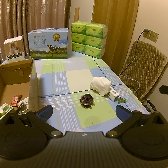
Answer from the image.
Does the small white carton located at (x=113, y=95) lie beyond 30cm of the camera? Write 1 for yes and 0 for no.
Answer: 1
Tell me the distance from the camera to the point at (x=149, y=49). [cm] Number only.
Answer: 66.0
Give me the range from the camera to the milk box located at (x=48, y=44). [cm] Number only.
Answer: 56.8
